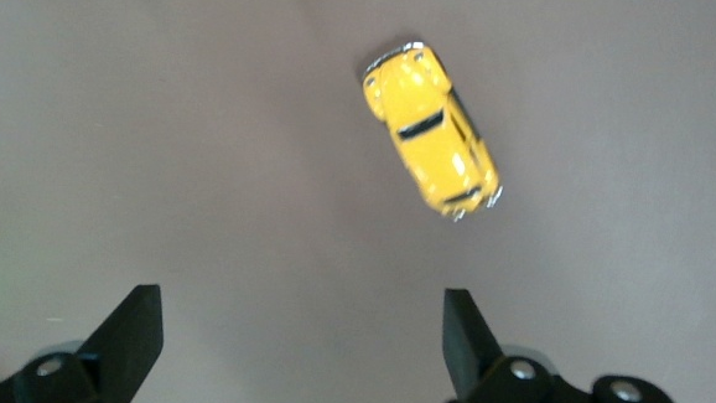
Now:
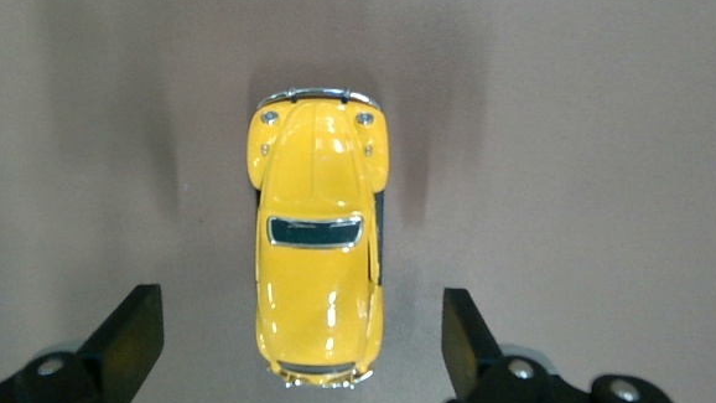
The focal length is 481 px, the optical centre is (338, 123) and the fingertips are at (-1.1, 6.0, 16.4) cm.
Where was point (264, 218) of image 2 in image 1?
[394, 134]
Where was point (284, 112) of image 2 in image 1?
[377, 74]
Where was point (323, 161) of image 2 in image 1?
[408, 89]
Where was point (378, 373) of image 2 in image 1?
[510, 193]
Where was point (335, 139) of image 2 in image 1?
[409, 75]
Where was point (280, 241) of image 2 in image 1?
[407, 139]
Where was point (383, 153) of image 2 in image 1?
[437, 69]
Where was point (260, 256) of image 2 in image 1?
[403, 153]
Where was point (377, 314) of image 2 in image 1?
[482, 156]
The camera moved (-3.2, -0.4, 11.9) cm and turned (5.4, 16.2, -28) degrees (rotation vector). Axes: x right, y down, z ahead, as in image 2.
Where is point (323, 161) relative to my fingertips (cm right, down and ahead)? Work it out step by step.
In image 1: (408, 89)
Lens distortion: small
Without the rotation = (408, 89) rotated by (-5.4, -16.2, 28) degrees = (273, 137)
Disparity in x = 273 − 323 = -50 px
Pixels from centre = 273 − 338 = -65 px
Depth = (focal length × move right − pixels from centre × move ahead) ÷ disparity = (481 × (-3.2) − (-65) × 11.9) ÷ (-50) = (-1539.2 − (-773.5)) ÷ (-50) = -765.7 ÷ (-50) = 15.3 cm
Right of the camera = (x − centre x) × depth ÷ focal length = (323 − 338) × 15.3 ÷ 481 = -0.5 cm
Down from the camera = (y − centre y) × depth ÷ focal length = (161 − 123) × 15.3 ÷ 481 = 1.2 cm
From the fingertips = (right, down, depth) − fingertips = (-0.5, 1.2, 15.3) − (-1.1, 6.0, 16.4) = (0.6, -4.8, -1.1) cm
Between the fingers? no
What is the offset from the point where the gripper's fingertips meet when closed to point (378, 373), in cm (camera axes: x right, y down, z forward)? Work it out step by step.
In image 1: (510, 193)
Lens distortion: small
Without the rotation = (510, 193) rotated by (-5.4, -16.2, 28) degrees = (313, 274)
Disparity in y = 274 − 373 = -99 px
Pixels from centre = 274 − 123 = 151 px
Depth = (focal length × move down − pixels from centre × move ahead) ÷ disparity = (481 × (-0.4) − 151 × 11.9) ÷ (-99) = (-192.4 − 1796.9) ÷ (-99) = -1989.3 ÷ (-99) = 20.1 cm
Right of the camera ≈ 1.7 cm
Down from the camera ≈ 10.6 cm
From the fingertips = (right, down, depth) − fingertips = (1.7, 10.6, 20.1) − (-1.1, 6.0, 16.4) = (2.8, 4.6, 3.7) cm
Between the fingers? no
